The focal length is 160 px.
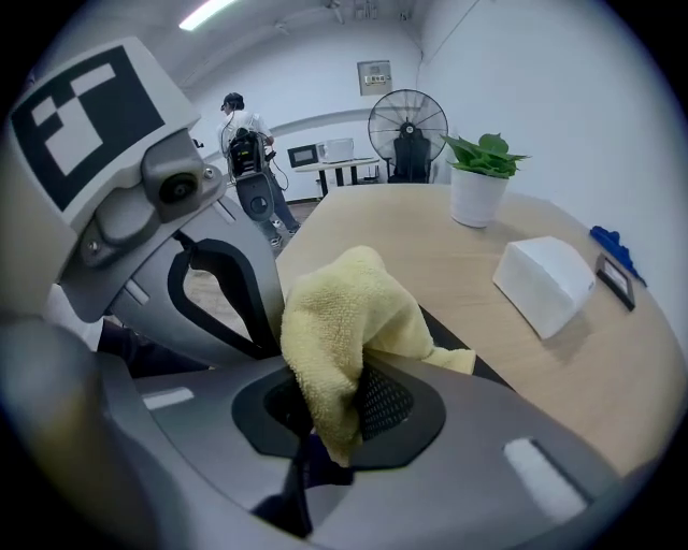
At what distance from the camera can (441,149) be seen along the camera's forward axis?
1532 mm

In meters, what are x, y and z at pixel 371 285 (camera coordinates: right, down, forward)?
(0.014, 0.008, 0.085)

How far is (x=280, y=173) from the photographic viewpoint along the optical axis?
2567 mm

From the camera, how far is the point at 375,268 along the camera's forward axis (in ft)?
0.307

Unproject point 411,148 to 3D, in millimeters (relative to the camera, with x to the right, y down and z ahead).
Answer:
(768, -1421, 1550)

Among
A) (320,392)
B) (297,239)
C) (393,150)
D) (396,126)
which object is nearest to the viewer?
(320,392)

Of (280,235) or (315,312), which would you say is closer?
(315,312)

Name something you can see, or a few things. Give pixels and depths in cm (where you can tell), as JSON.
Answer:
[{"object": "person", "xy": [242, 124]}, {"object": "fan", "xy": [405, 128], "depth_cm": 141.6}, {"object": "yellow cloth", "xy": [345, 313], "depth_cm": 7.8}]

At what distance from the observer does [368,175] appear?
237.6 cm

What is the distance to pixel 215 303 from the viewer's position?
1249 mm

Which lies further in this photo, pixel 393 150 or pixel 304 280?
pixel 393 150

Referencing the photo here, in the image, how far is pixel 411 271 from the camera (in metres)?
0.184

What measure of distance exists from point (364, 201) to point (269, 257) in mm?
357

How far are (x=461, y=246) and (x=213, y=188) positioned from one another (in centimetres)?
28.4

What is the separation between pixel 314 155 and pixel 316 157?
3.8cm

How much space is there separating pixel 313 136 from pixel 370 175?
113.1 centimetres

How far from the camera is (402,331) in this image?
0.095 m

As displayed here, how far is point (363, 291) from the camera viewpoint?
8.2cm
